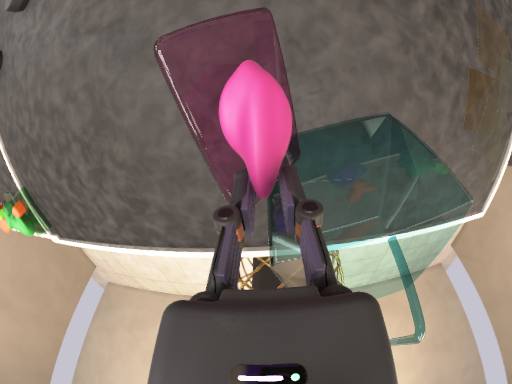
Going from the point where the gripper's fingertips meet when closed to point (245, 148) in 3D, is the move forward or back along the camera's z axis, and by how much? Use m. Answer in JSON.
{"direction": "back", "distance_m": 0.033}

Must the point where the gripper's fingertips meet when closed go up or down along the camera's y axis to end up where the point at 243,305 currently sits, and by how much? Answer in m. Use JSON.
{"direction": "down", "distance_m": 0.033}

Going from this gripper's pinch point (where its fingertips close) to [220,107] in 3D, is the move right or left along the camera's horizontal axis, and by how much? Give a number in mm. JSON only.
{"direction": "left", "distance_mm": 27}

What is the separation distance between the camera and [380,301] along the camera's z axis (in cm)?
180.2

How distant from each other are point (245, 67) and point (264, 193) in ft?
0.243

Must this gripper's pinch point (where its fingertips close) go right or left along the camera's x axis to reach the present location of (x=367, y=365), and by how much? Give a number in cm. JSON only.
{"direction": "right", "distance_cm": 2.0}

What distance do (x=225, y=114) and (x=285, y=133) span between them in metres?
0.040

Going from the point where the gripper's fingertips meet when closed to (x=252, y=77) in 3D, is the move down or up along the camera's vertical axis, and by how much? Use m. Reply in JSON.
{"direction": "up", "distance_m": 0.059}

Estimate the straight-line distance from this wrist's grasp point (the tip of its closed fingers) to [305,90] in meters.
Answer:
0.210

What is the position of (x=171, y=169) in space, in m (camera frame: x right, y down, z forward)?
(-0.159, -0.042, 0.348)

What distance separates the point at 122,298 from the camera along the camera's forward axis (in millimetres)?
2127

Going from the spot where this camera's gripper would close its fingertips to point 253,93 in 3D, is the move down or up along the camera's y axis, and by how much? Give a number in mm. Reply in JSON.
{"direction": "up", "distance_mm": 49}

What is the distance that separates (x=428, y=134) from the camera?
0.281 metres

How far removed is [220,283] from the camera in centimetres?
7.8

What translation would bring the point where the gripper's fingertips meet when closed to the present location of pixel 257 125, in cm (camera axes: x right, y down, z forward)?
(-0.7, -3.3, -4.3)

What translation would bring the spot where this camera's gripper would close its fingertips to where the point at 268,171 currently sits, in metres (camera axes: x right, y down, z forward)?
(-0.001, -0.012, -0.025)

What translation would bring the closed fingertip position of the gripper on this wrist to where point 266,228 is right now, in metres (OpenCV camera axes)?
(0.015, 0.079, 0.293)

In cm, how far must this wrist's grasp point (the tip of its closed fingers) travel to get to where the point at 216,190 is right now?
25.2

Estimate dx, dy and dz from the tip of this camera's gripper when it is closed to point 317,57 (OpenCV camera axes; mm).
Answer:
(81, -196, 97)

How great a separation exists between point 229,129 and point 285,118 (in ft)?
0.114
